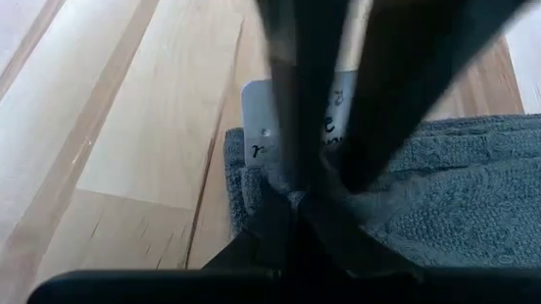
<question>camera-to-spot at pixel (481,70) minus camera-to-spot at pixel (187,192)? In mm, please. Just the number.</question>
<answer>40</answer>
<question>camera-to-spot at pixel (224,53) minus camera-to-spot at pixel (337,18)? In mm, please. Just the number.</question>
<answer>82</answer>
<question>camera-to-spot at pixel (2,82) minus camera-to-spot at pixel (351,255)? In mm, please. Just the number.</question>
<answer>67</answer>
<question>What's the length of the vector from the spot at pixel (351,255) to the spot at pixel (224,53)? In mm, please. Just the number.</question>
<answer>114</answer>
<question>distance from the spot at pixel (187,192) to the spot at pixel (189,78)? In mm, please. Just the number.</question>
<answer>52</answer>
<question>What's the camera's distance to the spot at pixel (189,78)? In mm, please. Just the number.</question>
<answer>140</answer>
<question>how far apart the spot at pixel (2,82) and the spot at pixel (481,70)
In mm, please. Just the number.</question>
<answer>220</answer>
